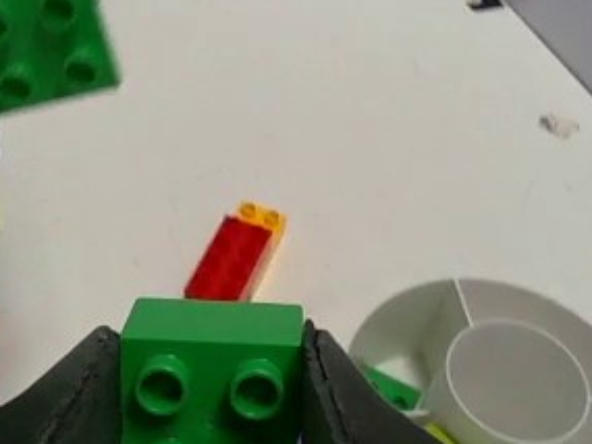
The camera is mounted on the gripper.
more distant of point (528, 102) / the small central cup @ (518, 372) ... point (528, 102)
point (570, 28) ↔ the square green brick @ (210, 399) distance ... 65.4 cm
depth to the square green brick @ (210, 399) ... 13.7 cm
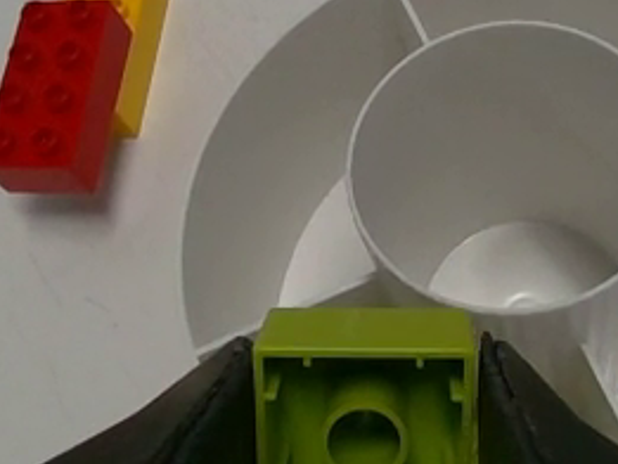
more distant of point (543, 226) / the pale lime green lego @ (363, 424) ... point (543, 226)
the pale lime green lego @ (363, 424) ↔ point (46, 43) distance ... 22.0 cm
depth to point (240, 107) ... 22.3 cm
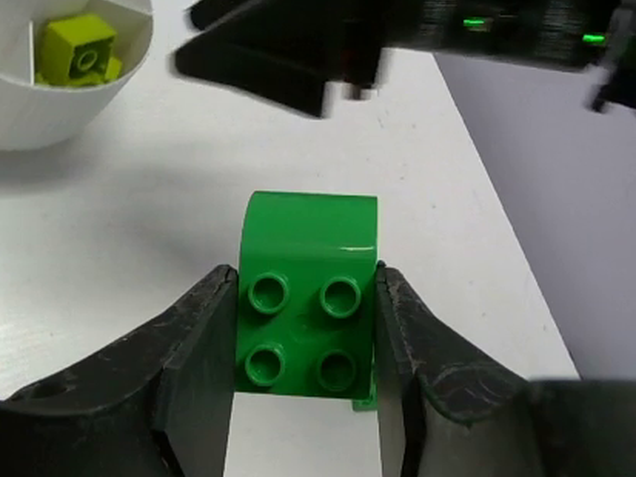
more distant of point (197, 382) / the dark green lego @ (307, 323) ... the dark green lego @ (307, 323)
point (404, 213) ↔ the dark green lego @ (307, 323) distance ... 51.0 cm
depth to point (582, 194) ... 77.0 cm
